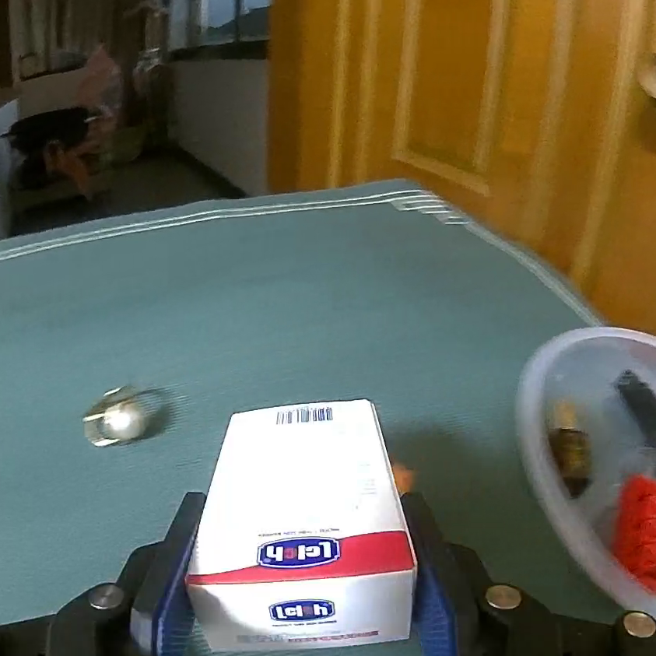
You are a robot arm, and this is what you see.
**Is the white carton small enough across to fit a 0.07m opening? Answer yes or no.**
yes

